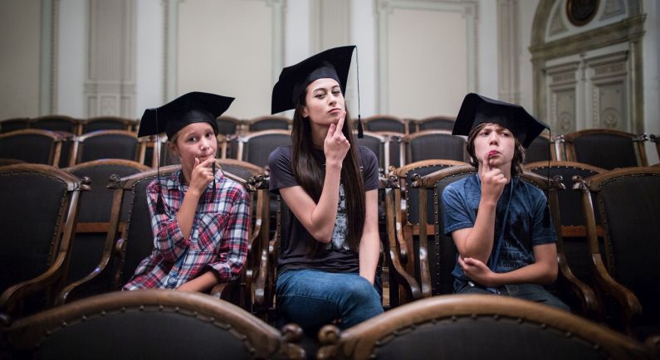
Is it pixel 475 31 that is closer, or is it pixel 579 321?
pixel 579 321

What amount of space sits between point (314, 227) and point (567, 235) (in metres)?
1.41

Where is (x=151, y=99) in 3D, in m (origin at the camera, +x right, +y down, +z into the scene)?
(-2.56, -1.15, 6.66)

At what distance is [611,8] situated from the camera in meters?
6.10

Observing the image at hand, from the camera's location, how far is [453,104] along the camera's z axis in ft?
24.3

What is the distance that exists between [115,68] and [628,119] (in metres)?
6.91

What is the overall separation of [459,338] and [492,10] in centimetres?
789

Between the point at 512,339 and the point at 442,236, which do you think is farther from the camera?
the point at 442,236

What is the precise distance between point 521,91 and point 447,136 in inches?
179

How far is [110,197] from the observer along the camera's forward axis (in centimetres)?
253

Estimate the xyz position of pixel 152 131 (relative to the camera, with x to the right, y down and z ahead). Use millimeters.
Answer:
(-661, -181, 1728)

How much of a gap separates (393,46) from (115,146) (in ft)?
15.6

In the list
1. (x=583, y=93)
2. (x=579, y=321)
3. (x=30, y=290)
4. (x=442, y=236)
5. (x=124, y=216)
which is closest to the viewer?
(x=579, y=321)

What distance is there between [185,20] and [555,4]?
18.1 feet

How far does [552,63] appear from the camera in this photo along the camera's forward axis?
712 centimetres

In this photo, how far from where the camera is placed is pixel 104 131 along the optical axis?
12.8 ft

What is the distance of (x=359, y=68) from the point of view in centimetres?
709

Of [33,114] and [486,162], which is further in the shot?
[33,114]

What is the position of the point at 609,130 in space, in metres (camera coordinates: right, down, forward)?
(2.24, -0.39, 3.71)

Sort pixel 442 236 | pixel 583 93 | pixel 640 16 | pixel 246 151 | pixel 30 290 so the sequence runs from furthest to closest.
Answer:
pixel 583 93, pixel 640 16, pixel 246 151, pixel 442 236, pixel 30 290

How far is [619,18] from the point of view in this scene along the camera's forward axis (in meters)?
5.95

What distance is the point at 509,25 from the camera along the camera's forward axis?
24.9 feet

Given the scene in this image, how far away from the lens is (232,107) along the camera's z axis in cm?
684
